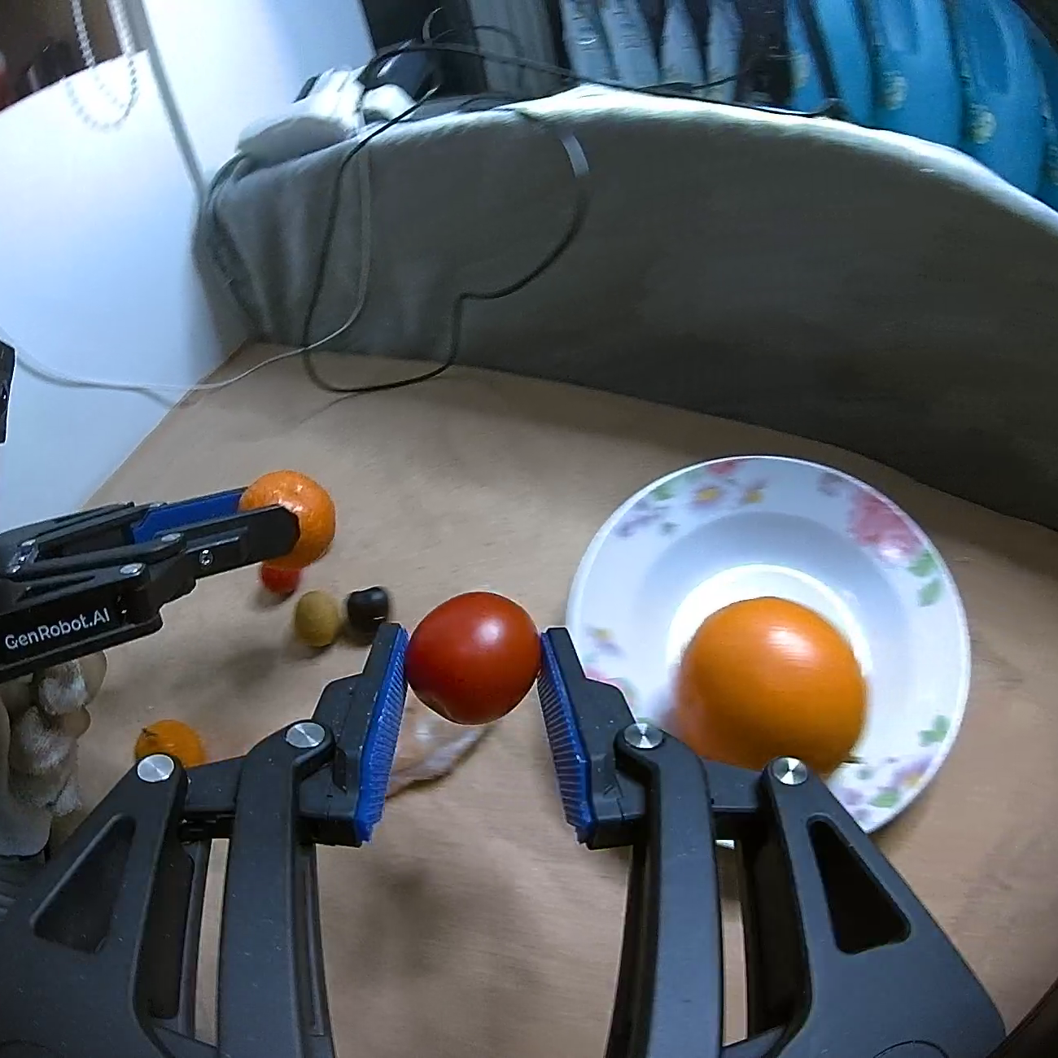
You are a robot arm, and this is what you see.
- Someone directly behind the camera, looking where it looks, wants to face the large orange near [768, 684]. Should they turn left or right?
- Right.
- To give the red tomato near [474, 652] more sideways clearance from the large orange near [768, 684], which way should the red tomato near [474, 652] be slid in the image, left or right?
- Left.
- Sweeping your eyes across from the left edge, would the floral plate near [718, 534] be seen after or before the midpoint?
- After.
